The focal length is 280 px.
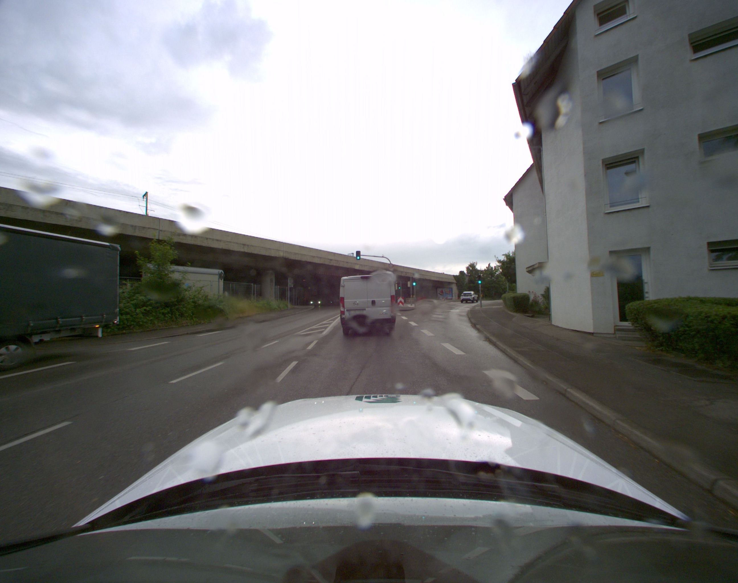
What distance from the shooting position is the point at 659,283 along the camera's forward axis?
742 centimetres

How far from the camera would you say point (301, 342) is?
9067 mm

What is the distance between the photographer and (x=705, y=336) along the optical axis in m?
4.85

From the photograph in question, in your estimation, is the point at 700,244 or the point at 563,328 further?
the point at 563,328

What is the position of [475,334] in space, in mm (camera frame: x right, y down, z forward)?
(3651, 1597, 9930)

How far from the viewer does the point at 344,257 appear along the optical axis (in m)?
38.6

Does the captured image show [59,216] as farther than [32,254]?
Yes

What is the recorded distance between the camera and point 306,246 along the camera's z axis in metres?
33.8

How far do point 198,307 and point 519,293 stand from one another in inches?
751

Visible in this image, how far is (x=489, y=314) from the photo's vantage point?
16.2m

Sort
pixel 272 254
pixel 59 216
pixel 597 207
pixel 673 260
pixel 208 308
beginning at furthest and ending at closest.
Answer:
1. pixel 272 254
2. pixel 59 216
3. pixel 208 308
4. pixel 597 207
5. pixel 673 260

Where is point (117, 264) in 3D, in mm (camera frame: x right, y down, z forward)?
(-8101, -803, 8711)

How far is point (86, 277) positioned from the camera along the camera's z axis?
7.76 m

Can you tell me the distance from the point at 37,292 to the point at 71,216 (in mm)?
17888

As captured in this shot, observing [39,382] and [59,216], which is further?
[59,216]

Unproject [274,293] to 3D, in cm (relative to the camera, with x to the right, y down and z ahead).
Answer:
(-1229, 49, 3417)

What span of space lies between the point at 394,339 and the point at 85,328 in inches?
373

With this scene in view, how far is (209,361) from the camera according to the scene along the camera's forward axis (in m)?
6.68

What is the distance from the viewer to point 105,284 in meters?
8.33

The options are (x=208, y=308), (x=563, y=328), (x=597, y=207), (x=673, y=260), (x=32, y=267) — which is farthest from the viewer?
(x=208, y=308)

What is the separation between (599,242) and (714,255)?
3794 millimetres

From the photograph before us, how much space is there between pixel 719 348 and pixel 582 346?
7.14 feet

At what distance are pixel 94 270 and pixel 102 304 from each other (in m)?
1.06
